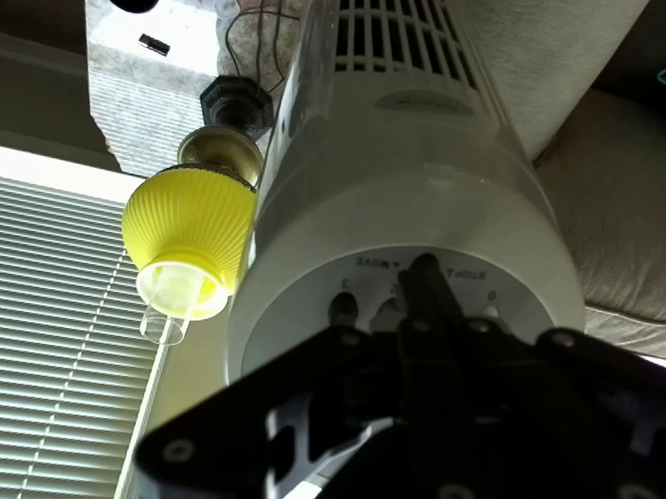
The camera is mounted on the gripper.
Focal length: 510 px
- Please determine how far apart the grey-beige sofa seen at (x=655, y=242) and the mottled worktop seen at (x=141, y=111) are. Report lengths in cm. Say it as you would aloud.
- ninety-three centimetres
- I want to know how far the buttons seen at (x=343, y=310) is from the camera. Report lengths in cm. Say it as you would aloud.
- nineteen centimetres
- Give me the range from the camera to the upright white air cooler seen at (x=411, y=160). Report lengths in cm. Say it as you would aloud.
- seventeen centimetres
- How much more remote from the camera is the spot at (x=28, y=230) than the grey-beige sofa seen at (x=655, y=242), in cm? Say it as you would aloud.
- sixteen centimetres
